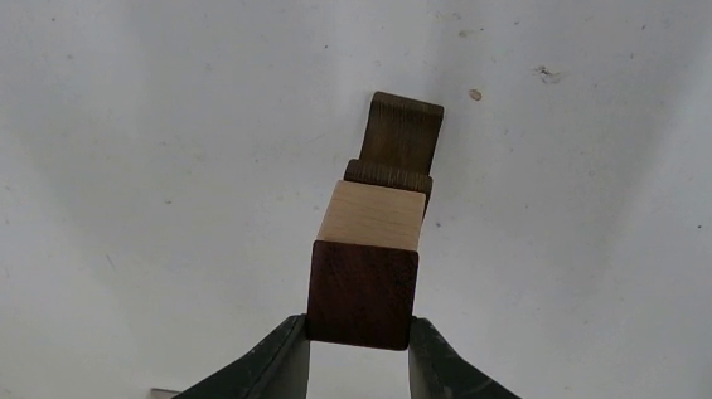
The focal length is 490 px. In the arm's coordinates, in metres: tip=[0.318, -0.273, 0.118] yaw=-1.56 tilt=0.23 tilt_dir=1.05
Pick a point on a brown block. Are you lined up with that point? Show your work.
Brown block: pixel (363, 285)
Where the gripper would land: (357, 326)
Offset right in the picture: about 0.002 m
Offset up in the picture: about 0.016 m
Picture right, in the arm's axes = (cos(yaw), sin(yaw)) = (cos(-1.56), sin(-1.56)) = (0.011, -1.000)
Picture up, in the arm's axes = (-sin(yaw), cos(yaw)) = (1.000, 0.011)
Move = offset right * picture right + offset up * picture up = 0.002 * (0.011, -1.000) + 0.016 * (1.000, 0.011) = (0.016, -0.002) m
Goal = tip + move = (0.318, -0.273) + (0.016, -0.002) = (0.334, -0.275) m
Distance to move = sqrt(0.016^2 + (-0.002)^2) = 0.016 m
Lined up (within 0.02 m)? 0.016 < 0.02, so yes
